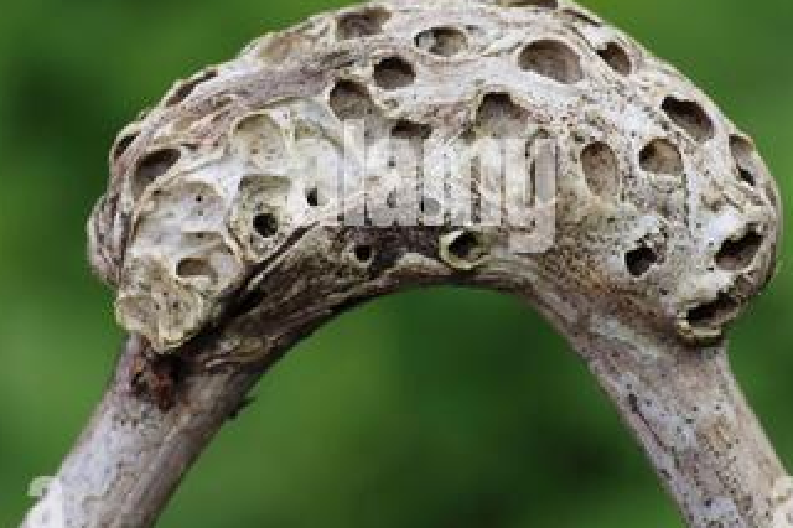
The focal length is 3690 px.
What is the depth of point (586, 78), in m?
0.189
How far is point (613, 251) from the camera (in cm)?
18.7
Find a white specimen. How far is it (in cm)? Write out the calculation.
Location: (296, 254)
Edge pixels: (95, 254), (779, 231)
Apparent span = √((779 - 95)² + (254 - 231)²) = 684 px
True span ≈ 3.5 cm
Distance = focal length × true span / apparent span = 3690 × 3.5 / 684 = 18.9 cm
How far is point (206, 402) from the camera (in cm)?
19.1
